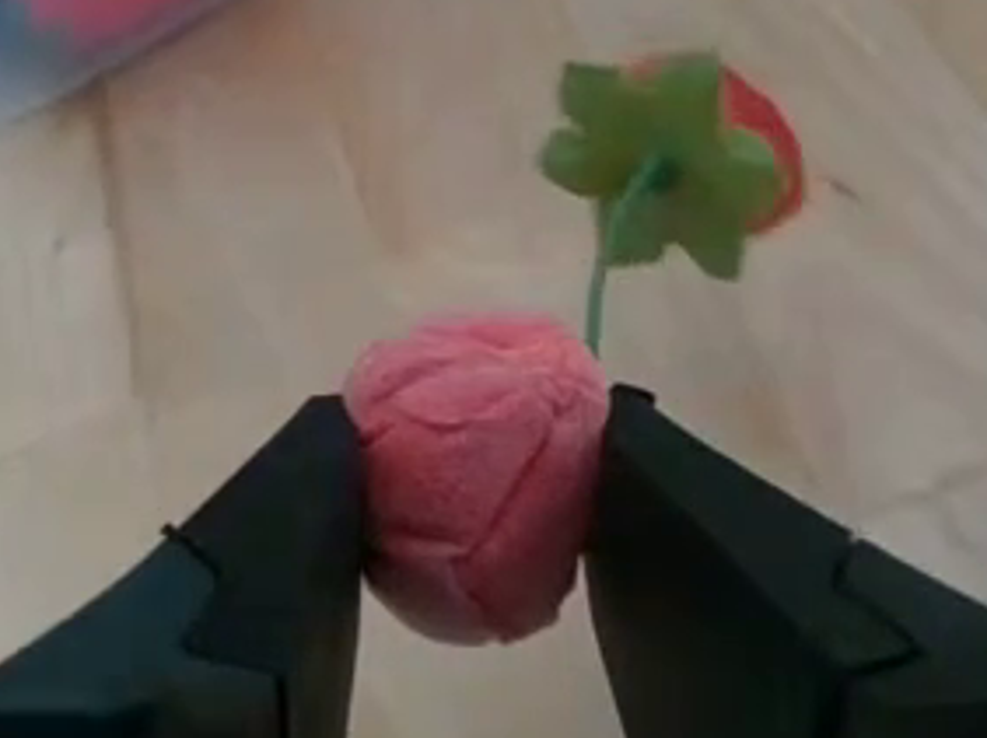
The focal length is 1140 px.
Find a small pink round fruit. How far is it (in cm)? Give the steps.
Position in the image: (477, 470)
Endpoints: (466, 316), (507, 642)
Apparent size = sqrt((507 - 466)^2 + (642 - 316)^2) = 329 px
Actual size ≈ 2.8 cm
Distance from the camera = focal length * actual size / apparent size = 1140 * 2.8 / 329 = 9.7 cm
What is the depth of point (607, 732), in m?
0.140
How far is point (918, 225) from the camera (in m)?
0.157
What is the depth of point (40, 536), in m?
0.191
